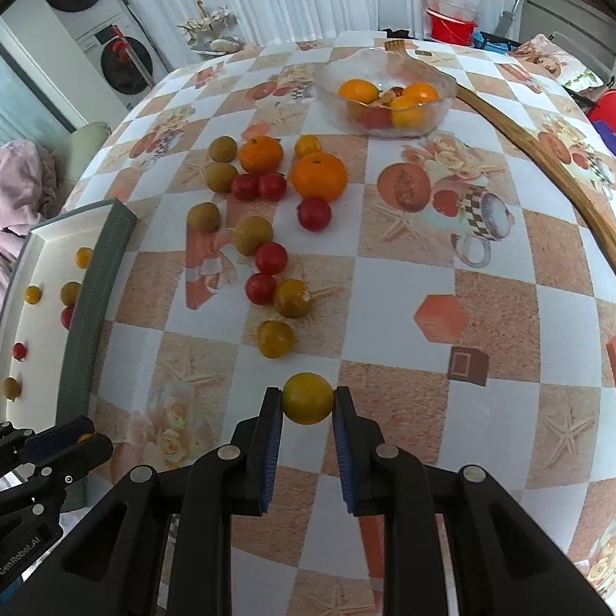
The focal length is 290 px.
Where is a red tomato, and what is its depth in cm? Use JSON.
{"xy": [271, 257], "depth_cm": 17.6}
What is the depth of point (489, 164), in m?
0.18
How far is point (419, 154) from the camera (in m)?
0.20
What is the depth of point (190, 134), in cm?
27.6
